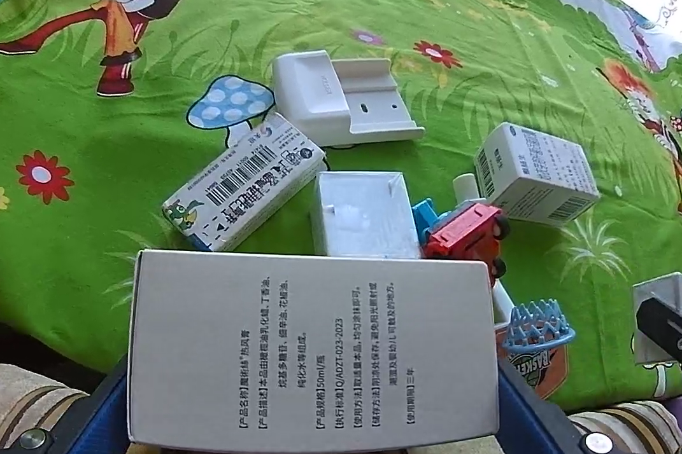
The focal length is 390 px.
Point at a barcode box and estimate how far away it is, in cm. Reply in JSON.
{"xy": [248, 184], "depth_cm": 17.0}
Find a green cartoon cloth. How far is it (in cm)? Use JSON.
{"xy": [60, 135], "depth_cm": 18.7}
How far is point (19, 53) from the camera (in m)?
0.18
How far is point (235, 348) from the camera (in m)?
0.09
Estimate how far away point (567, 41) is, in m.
0.37
